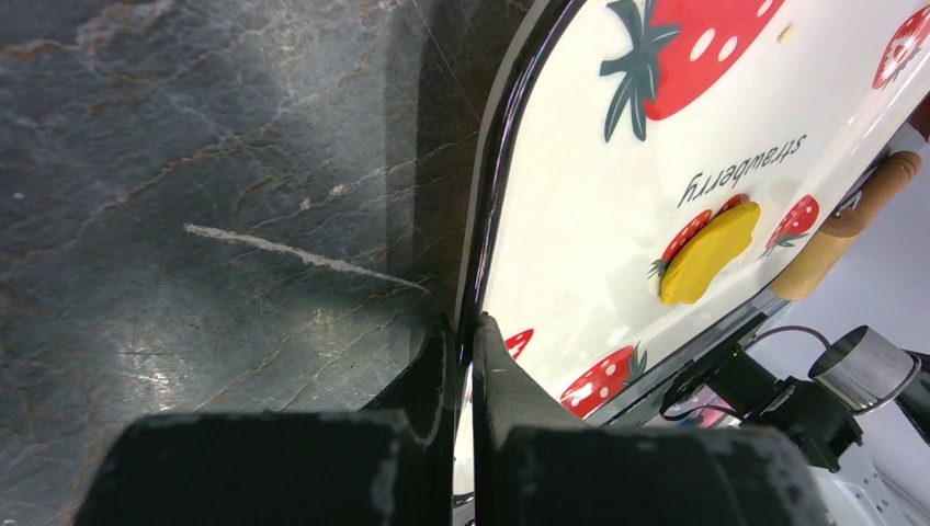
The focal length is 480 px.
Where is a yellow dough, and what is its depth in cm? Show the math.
Location: (722, 240)
Edges: (663, 302), (756, 203)
Size in the image = sqrt((756 - 663)**2 + (302 - 203)**2) = 136 px
True size ~ 7.1 cm
Distance from the camera = focal length * true size / size in the image = 480 * 7.1 / 136 = 25.1 cm
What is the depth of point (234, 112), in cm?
7.5
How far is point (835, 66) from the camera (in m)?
0.211
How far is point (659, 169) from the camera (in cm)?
17.1
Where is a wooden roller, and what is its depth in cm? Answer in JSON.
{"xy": [805, 271], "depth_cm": 40.6}
